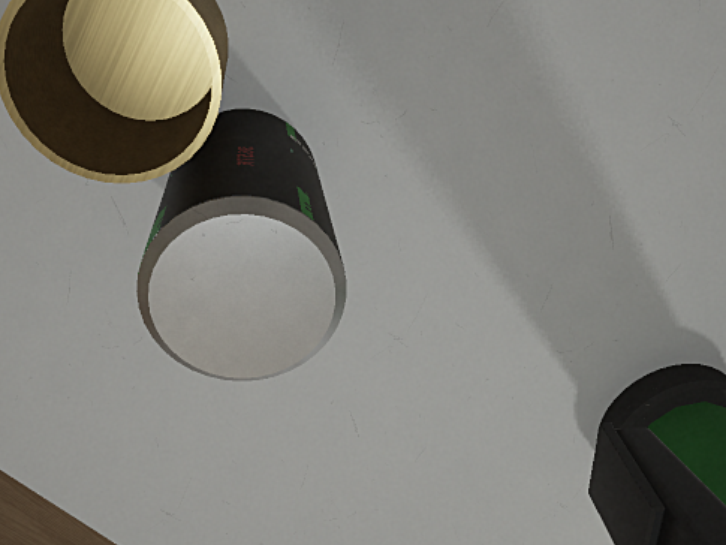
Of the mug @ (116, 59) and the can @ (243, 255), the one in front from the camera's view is the can.
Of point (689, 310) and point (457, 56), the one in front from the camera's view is point (457, 56).
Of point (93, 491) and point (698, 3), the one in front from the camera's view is point (698, 3).
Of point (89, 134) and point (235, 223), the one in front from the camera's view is point (235, 223).
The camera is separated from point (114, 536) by 16 inches.
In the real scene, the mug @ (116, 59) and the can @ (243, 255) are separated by 5 inches, point to point.
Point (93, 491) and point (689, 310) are 14 inches apart.
